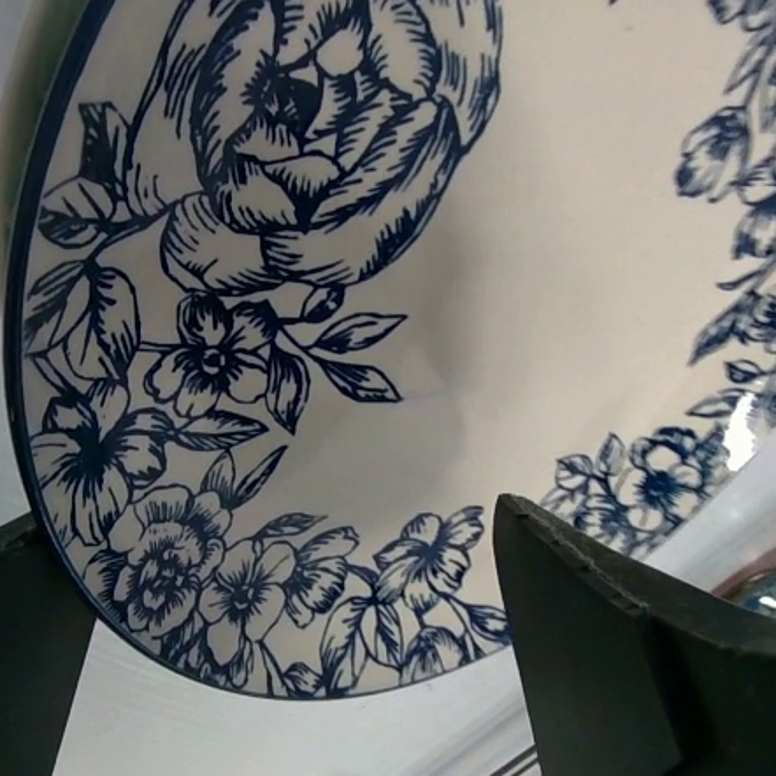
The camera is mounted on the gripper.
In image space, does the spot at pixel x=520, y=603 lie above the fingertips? No.
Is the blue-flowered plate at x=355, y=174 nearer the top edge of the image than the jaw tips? Yes.
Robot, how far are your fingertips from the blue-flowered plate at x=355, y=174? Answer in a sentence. The fingertips are 2.7 inches from the blue-flowered plate at x=355, y=174.
